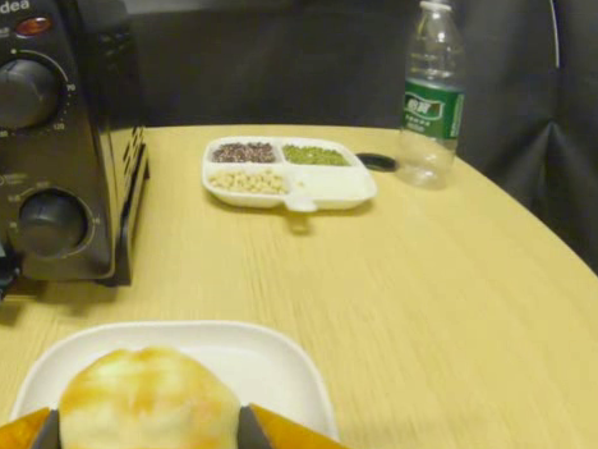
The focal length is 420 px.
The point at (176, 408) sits 11.7 centimeters from the camera.
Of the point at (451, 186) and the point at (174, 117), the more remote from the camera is the point at (174, 117).
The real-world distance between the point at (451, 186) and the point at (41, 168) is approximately 40.7 centimeters.
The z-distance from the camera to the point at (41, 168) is 17.3 centimeters.
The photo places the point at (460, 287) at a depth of 28.6 centimeters.
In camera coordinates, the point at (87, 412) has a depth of 10.8 centimeters.
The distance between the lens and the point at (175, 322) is 20.6 centimeters.
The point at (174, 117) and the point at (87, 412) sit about 56.3 centimeters from each other.
